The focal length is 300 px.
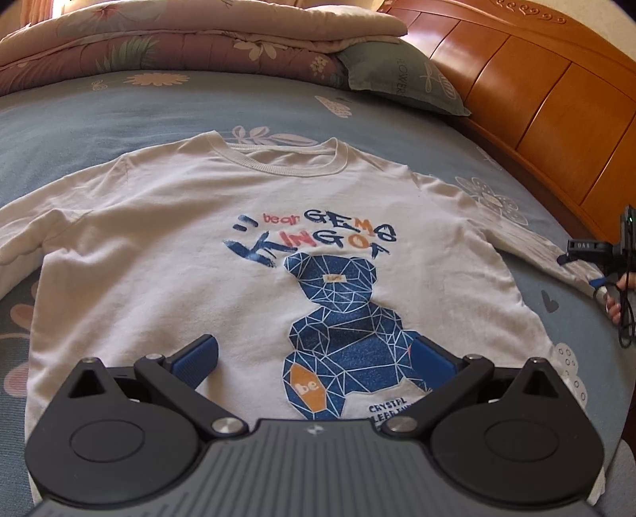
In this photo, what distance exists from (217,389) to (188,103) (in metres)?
0.450

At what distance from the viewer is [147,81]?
1.469 ft

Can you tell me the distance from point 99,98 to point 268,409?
1.828 feet

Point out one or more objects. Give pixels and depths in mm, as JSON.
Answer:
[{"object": "white long-sleeved shirt", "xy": [223, 255], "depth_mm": 198}]

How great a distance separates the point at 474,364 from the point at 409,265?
15.9cm

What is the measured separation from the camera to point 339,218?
0.260 meters

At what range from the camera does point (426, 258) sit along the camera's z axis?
255 millimetres

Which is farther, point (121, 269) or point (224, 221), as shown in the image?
point (224, 221)

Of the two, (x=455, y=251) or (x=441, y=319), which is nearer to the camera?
(x=441, y=319)

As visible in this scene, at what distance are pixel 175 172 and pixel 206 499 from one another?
0.884ft

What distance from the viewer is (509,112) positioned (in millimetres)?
660

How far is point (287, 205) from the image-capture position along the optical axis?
0.837 feet

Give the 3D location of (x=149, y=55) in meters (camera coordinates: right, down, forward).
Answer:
(-0.413, -0.532, 0.511)

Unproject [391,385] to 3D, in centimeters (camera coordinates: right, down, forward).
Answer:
(4.5, 6.8, 16.0)

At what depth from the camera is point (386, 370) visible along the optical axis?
0.546 feet

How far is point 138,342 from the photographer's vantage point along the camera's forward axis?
5.25 inches

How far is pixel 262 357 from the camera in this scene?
15.2 centimetres

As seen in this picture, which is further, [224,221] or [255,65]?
[255,65]
